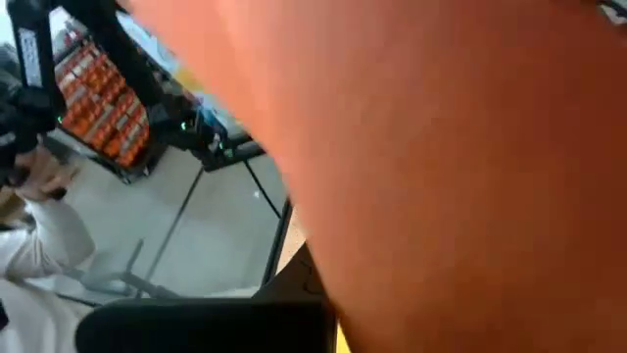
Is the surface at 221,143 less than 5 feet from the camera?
Yes
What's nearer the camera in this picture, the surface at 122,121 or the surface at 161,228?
The surface at 161,228
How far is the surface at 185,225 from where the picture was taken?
7.5 feet
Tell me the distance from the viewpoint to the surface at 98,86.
10.0 feet
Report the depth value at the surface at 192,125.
2.0 feet
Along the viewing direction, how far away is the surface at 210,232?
6.8 feet
